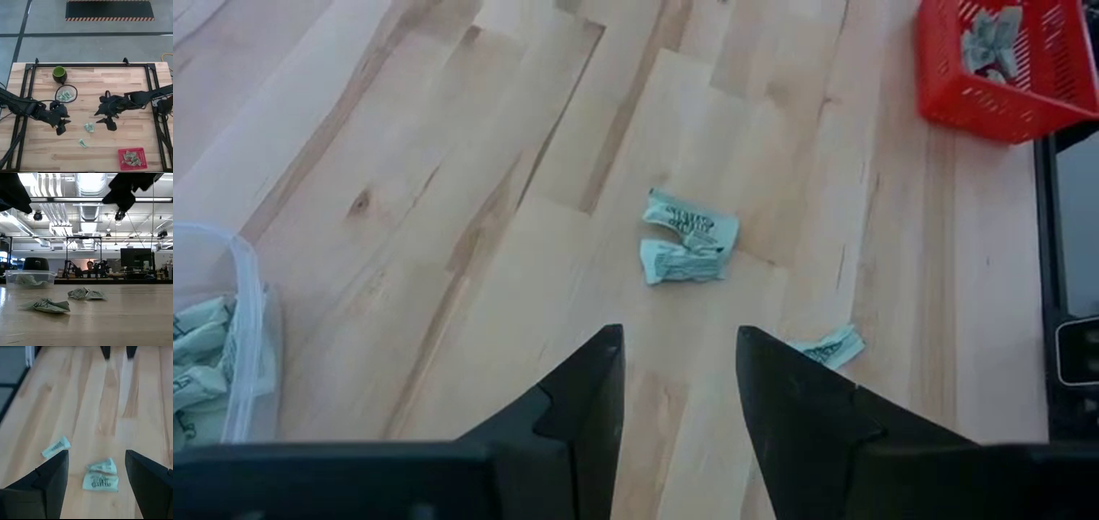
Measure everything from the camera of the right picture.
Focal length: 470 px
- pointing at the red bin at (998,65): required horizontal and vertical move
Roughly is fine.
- Right by 292 mm, up by 80 mm.
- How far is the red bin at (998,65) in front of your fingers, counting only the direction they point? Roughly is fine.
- 331 mm.
